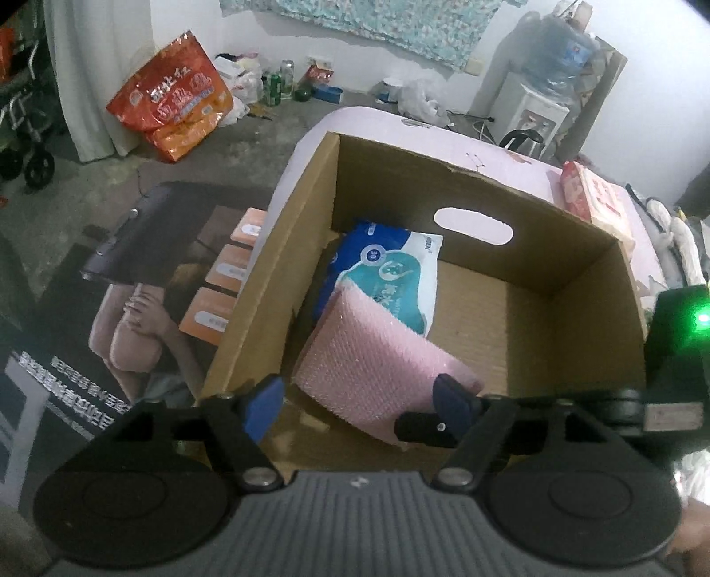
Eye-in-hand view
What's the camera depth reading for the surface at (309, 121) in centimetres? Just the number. 122.9
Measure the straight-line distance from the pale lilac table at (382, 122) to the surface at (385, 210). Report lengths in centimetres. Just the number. 28.2
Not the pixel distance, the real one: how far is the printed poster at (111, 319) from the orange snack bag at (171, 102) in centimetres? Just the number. 101.6
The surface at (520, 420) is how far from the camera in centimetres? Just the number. 8.2
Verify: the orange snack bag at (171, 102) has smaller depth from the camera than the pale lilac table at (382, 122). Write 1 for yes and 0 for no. 0
